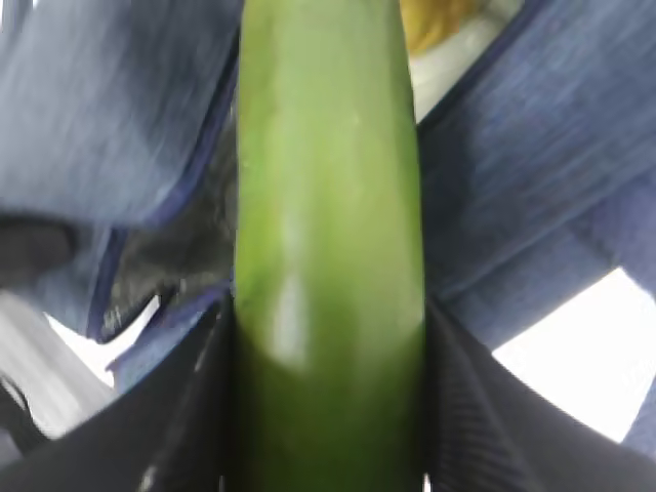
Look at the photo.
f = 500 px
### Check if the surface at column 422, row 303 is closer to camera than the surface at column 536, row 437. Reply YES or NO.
NO.

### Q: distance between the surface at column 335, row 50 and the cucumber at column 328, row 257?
Roughly 0.04 meters.

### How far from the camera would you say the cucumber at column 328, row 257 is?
I'd say 0.09 meters.

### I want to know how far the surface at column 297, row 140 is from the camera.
Looks like 0.09 meters.

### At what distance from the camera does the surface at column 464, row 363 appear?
That's 0.09 meters.

